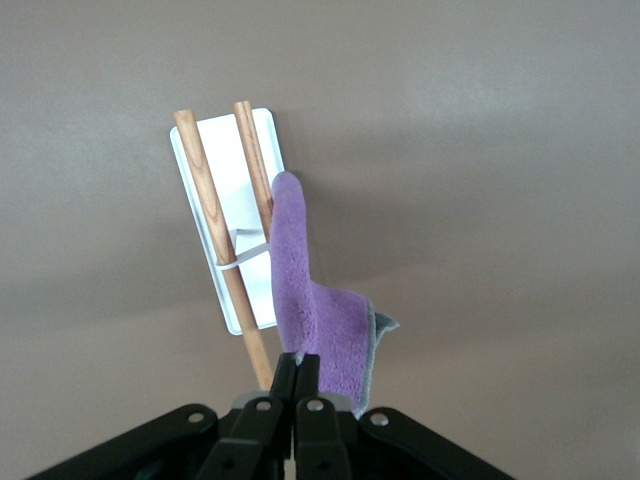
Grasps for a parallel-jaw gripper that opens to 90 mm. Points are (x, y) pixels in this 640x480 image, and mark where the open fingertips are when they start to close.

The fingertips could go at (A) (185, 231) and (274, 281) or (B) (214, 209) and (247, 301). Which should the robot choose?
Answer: A

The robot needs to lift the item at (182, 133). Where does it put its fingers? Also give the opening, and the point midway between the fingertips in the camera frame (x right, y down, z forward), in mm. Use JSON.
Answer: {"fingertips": [[206, 257], [279, 239]], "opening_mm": 64, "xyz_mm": [-69, 4, 333]}

